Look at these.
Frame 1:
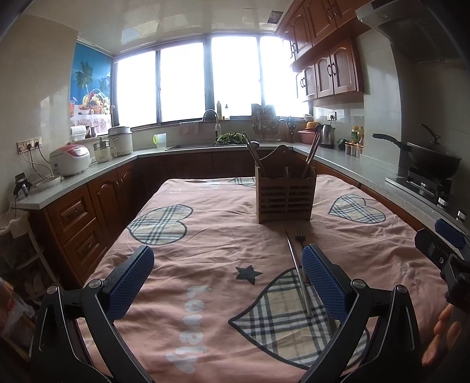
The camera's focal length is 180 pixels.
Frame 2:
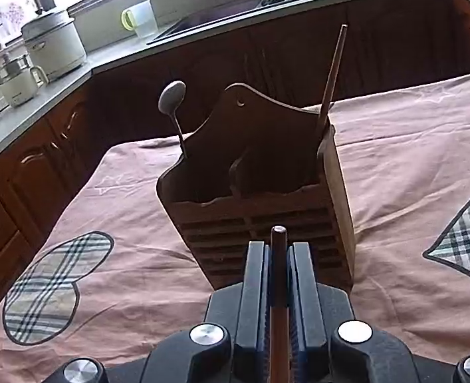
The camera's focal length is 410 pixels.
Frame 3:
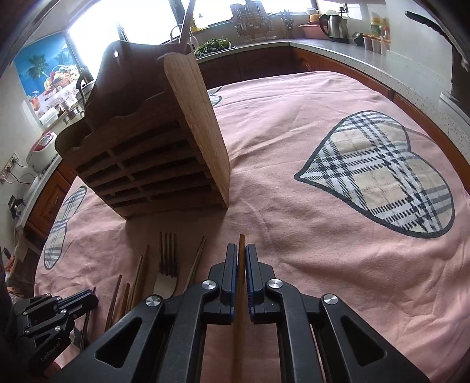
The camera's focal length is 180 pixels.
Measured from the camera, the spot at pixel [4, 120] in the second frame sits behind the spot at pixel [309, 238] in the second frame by 1069 mm.
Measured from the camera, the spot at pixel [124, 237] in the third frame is 178 mm away.
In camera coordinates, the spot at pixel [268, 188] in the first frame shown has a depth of 411 mm.
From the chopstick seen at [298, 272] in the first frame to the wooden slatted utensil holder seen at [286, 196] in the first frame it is 195 mm.
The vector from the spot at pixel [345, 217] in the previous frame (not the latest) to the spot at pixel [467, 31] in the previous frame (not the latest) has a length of 960 mm.
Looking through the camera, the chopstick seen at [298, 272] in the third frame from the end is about 268 mm away.
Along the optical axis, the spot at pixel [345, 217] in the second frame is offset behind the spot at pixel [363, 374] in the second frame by 292 mm.
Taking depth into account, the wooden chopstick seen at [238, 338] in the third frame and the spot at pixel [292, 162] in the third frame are 170 mm apart.
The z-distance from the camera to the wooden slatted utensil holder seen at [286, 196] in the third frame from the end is 414 mm.
